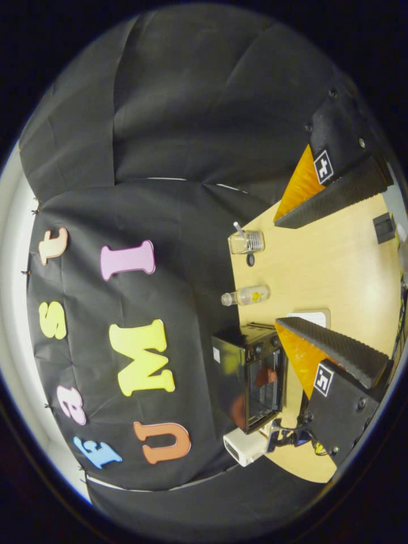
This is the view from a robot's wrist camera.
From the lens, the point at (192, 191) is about 91 centimetres away.
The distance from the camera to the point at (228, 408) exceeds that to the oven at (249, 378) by 10 centimetres.
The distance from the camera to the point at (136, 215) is 79 centimetres.
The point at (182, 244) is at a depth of 85 centimetres.
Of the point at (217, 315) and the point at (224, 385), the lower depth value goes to the point at (224, 385).
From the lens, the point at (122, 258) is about 74 centimetres away.
